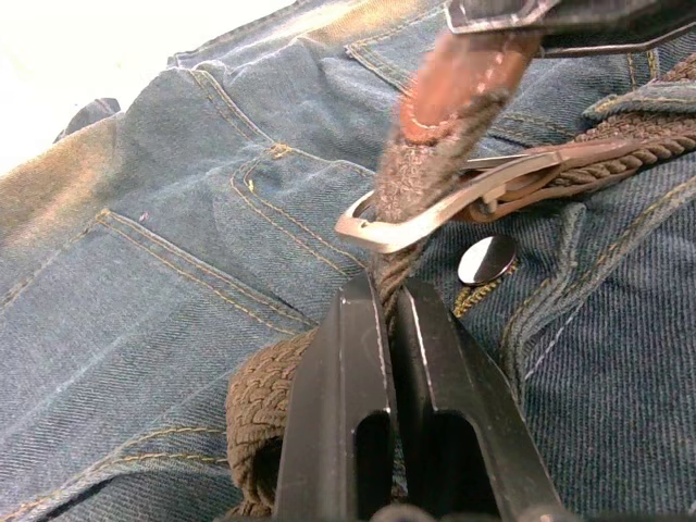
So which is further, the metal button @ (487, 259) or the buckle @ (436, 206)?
The metal button
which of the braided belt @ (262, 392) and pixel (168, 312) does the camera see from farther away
Pixel (168, 312)
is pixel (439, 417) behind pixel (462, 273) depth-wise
No
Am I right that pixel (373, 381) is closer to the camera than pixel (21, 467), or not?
Yes
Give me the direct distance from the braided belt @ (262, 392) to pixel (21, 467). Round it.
0.09 m
